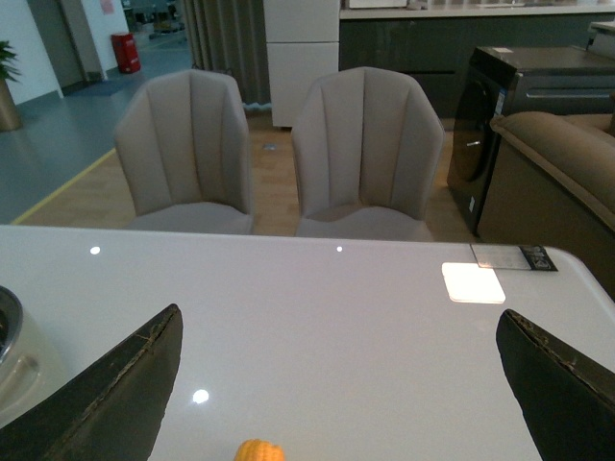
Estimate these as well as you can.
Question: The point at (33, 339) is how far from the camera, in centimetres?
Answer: Roughly 39.2 centimetres from the viewpoint.

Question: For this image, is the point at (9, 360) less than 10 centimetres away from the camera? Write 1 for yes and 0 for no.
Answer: 0

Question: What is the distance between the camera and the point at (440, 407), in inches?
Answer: Close to 18.1 inches.

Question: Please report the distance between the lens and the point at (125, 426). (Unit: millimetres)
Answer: Looks like 74 millimetres.

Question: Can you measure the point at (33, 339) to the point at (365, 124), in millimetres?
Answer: Around 966 millimetres, point to point.

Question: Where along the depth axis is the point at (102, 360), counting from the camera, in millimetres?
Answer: That's 76 millimetres.

